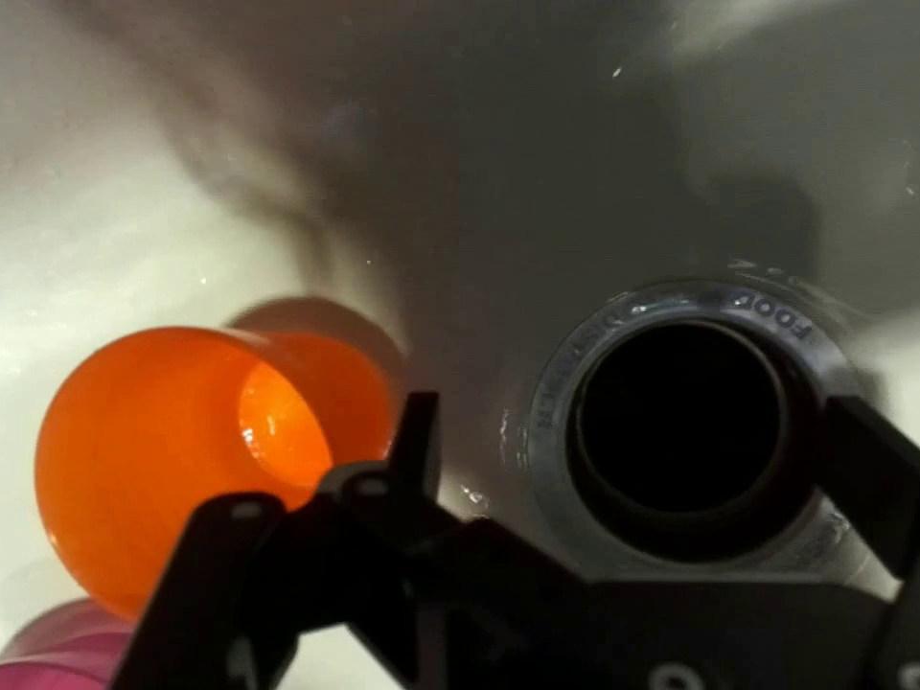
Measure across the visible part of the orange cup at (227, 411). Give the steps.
True span ≈ 10.1 cm
Edges: (46, 531), (337, 339)
Apparent span = √((337 − 46)² + (531 − 339)²) = 349 px
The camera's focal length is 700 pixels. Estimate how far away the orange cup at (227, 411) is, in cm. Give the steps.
Distance = focal length × true span ÷ apparent span = 700 × 10.1 ÷ 349 = 20.3 cm
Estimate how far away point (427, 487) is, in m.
0.132
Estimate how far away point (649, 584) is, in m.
0.096
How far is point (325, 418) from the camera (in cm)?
18.2
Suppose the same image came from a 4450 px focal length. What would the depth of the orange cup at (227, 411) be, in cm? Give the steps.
Distance = focal length × true span ÷ apparent span = 4450 × 10.1 ÷ 349 = 128.8 cm
